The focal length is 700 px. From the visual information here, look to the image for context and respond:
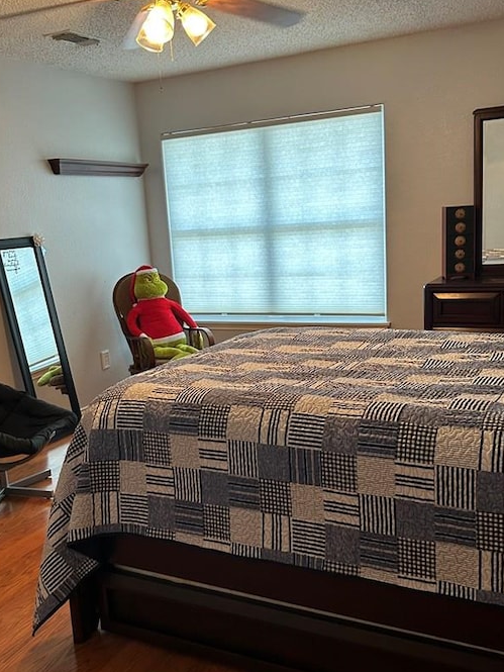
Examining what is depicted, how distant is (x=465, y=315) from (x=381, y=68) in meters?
1.72

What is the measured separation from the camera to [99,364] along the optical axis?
510cm

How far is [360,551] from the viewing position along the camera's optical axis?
1773 millimetres

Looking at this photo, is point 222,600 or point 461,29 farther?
point 461,29

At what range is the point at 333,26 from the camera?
4.09 m

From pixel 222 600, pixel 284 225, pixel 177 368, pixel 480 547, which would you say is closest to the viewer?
pixel 480 547

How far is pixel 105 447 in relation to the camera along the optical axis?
211cm

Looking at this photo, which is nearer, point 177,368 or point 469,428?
point 469,428

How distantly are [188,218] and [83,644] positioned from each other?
12.3ft

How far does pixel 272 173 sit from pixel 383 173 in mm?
805

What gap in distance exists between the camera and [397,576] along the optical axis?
1.73 metres

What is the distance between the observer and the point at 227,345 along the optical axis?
9.34ft

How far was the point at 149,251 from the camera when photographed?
5.65 meters

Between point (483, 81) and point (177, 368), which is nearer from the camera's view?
point (177, 368)

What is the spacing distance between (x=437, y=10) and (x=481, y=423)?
3.00 m

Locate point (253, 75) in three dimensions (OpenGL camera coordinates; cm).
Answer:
(1, 182, -496)

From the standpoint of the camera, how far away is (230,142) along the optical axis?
5166 millimetres

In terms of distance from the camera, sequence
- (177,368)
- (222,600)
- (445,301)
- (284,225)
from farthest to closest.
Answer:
(284,225), (445,301), (177,368), (222,600)

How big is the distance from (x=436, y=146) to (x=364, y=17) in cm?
100

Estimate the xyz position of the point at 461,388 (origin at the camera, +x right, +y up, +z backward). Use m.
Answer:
(0.58, -0.15, -1.96)

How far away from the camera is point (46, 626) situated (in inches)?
92.6

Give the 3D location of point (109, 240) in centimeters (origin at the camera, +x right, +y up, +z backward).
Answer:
(-105, 71, -517)

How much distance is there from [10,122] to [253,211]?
178 centimetres
